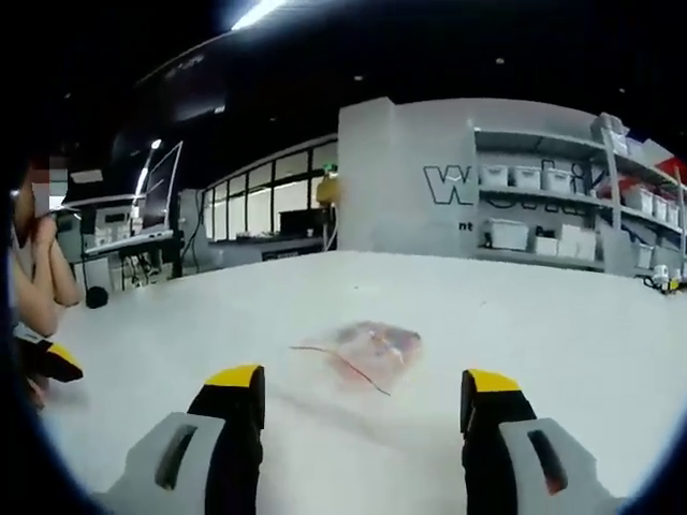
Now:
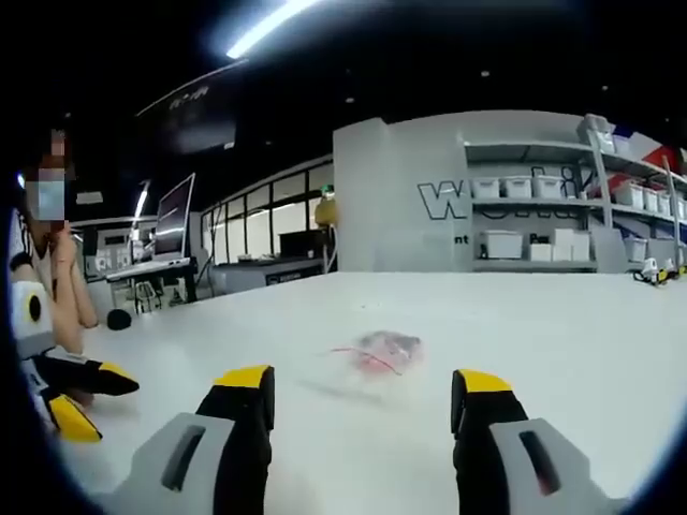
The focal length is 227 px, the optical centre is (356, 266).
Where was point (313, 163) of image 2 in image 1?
[318, 142]
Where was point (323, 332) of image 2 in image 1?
[306, 317]
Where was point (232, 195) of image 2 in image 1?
[234, 173]
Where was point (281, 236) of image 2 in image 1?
[282, 214]
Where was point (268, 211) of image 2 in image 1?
[270, 190]
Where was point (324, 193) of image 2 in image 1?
[327, 172]
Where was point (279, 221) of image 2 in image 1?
[280, 199]
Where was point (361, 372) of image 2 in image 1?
[343, 376]
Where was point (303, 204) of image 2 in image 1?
[305, 183]
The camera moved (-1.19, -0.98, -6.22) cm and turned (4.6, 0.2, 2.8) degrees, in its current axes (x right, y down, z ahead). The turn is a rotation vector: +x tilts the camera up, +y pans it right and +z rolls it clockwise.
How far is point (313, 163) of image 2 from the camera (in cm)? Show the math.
Match in image 1: (318, 142)
Lens distortion: too large to triangulate
Estimated depth ≈ 385.4 cm
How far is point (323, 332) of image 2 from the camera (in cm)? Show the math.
Match in image 1: (306, 317)
Lens distortion: small
Corrected for the turn = (306, 317) rotated by (-4.6, -0.2, -2.8) degrees = (307, 339)
Parallax in x = 307 - 323 = -16 px
Pixels from centre = 307 - 356 = -49 px
Depth = (focal length * move right - pixels from centre * move ahead) / parallax = (227 * (-1.19) - (-49) * (-6.22)) / (-16) = (-270.13 - 304.78) / (-16) = -574.91 / (-16) = 35.9 cm
